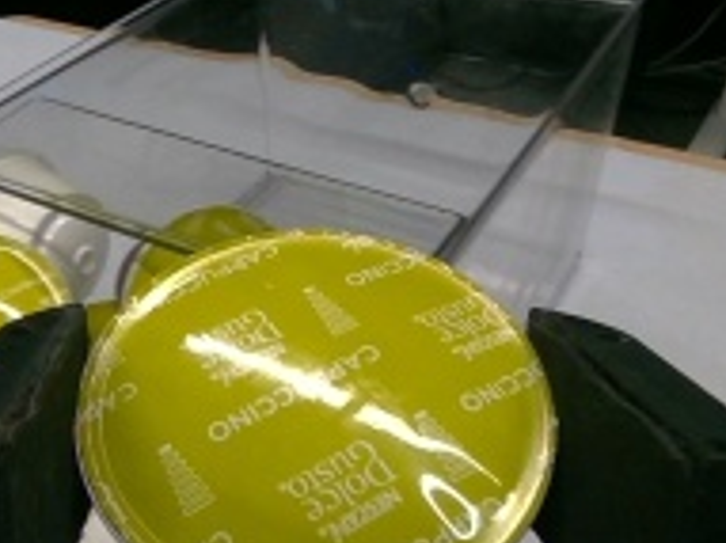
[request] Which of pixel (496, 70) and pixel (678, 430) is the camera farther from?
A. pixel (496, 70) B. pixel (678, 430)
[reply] A
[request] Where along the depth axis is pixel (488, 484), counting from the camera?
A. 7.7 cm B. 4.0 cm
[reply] A
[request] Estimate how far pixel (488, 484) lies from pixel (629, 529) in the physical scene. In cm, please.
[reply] 1.3 cm.
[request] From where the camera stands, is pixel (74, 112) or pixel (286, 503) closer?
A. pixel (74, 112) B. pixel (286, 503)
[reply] B
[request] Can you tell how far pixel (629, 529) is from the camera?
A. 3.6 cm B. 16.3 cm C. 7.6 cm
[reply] C
